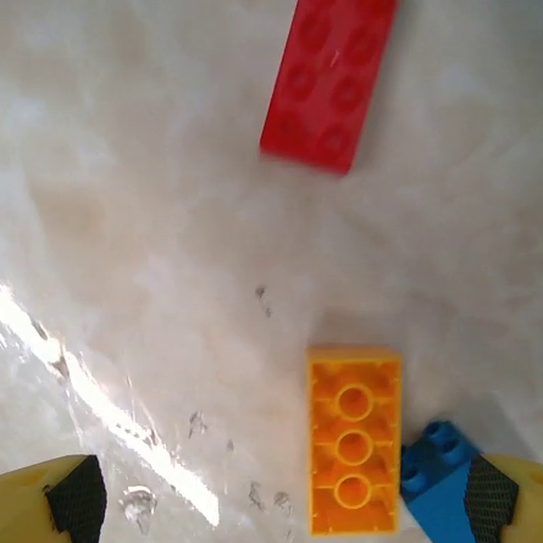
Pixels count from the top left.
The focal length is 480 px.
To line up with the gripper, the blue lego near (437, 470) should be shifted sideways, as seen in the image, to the left.
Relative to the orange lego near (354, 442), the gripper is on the left.
